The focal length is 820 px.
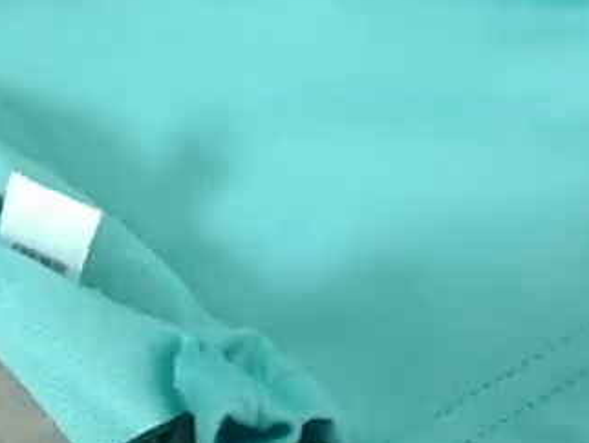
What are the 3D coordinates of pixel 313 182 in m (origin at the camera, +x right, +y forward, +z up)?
(0.004, 0.178, 0.008)

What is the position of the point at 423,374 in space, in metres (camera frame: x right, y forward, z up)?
(0.029, 0.186, -0.035)

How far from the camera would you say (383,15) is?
169mm

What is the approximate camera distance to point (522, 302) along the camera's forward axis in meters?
0.182

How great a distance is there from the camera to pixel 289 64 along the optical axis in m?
0.172

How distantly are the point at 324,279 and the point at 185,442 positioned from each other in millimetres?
68

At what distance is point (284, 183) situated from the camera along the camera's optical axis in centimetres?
17.8

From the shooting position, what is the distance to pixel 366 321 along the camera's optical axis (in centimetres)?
18.4

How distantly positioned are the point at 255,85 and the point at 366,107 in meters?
0.023

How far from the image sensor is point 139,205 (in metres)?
0.179

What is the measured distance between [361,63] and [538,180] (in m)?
0.044

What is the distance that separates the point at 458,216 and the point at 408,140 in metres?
0.020

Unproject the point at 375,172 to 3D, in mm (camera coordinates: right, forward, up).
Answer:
(17, 177, 10)

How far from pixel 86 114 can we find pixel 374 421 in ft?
0.304

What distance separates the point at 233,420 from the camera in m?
0.125

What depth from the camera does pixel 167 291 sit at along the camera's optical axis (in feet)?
0.580

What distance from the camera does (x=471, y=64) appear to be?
0.171 metres

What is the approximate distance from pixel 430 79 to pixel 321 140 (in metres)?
0.025
